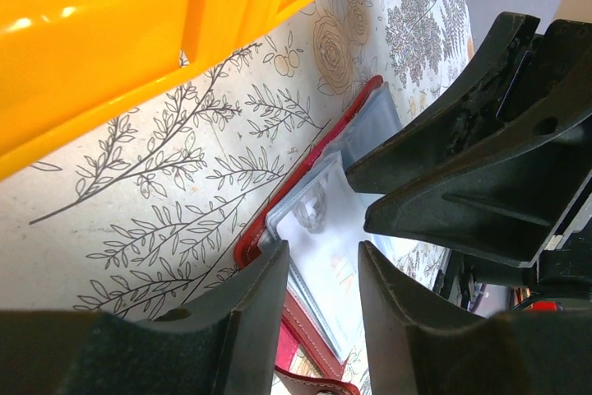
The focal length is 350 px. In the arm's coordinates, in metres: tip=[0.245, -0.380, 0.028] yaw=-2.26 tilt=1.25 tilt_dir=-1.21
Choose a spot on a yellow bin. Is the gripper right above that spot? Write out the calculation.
Yellow bin: at (78, 57)
Spot straight below the gripper: (287, 244)
Error right in the image ≈ -0.101 m
Error up in the image ≈ 0.035 m
Image right, in the arm's axes = (cos(yaw), sin(yaw)) = (cos(-2.26), sin(-2.26)) = (-0.636, -0.772)
Image up, in the arm's axes = (-sin(yaw), cos(yaw)) = (0.772, -0.636)
Move = error right × image right + error up × image up = -0.101 × (-0.636, -0.772) + 0.035 × (0.772, -0.636) = (0.091, 0.056) m
Target = tip + move = (0.245, -0.380) + (0.091, 0.056) = (0.336, -0.324) m
Distance to move = √(0.091² + 0.056²) = 0.107 m
Lined up (within 0.02 m)? 0.107 ≥ 0.02, so no
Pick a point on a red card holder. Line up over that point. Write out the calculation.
Red card holder: at (298, 331)
Spot straight below the gripper: (287, 244)
Error right in the image ≈ 0.008 m
Error up in the image ≈ -0.039 m
Image right, in the arm's axes = (cos(yaw), sin(yaw)) = (cos(-2.26), sin(-2.26)) = (-0.636, -0.772)
Image up, in the arm's axes = (-sin(yaw), cos(yaw)) = (0.772, -0.636)
Move = error right × image right + error up × image up = 0.008 × (-0.636, -0.772) + (-0.039) × (0.772, -0.636) = (-0.035, 0.019) m
Target = tip + move = (0.245, -0.380) + (-0.035, 0.019) = (0.210, -0.361) m
Distance to move = √((-0.035)² + 0.019²) = 0.040 m
Lined up to begin with (within 0.02 m)? 0.040 ≥ 0.02, so no
